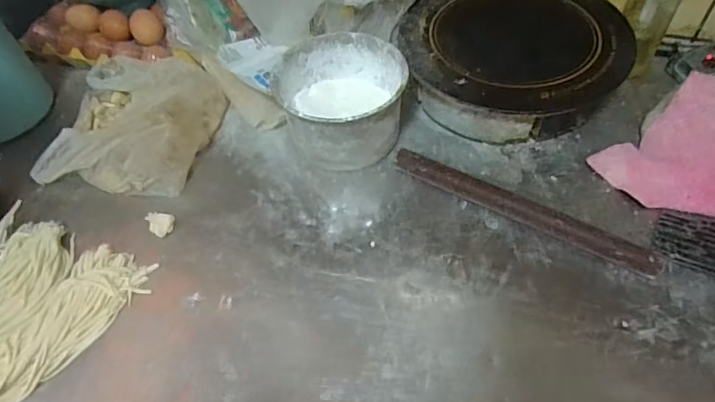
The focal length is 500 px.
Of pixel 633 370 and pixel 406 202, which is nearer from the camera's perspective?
pixel 633 370

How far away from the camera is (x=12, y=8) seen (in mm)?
777

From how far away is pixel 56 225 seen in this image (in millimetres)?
568

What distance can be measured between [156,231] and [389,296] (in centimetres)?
27.4

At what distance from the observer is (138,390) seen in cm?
46.4

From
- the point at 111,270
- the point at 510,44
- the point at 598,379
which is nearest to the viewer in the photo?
the point at 598,379

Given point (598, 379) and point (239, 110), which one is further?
point (239, 110)

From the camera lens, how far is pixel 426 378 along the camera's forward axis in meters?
0.454

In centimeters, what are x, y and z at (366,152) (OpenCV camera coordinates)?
(1.0, -5.6, 58.0)

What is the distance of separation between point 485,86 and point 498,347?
28.6 cm

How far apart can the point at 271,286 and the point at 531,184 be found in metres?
0.318

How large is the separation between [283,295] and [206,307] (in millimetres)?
80

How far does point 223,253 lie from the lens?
0.548 metres

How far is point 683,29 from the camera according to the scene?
69.0cm

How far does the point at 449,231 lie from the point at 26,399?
17.53 inches

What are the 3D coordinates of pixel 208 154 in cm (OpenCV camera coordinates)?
(-19.2, -6.0, 64.0)

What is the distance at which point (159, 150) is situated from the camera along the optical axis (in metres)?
0.578

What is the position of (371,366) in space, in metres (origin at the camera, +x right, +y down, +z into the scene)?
(0.013, 0.156, 0.469)

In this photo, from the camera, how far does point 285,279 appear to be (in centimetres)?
52.8

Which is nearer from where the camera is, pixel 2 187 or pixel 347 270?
pixel 347 270

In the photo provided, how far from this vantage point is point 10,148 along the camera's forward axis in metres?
0.648

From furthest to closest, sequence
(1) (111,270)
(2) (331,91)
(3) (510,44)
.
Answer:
(2) (331,91)
(3) (510,44)
(1) (111,270)

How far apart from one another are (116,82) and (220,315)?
0.389 metres
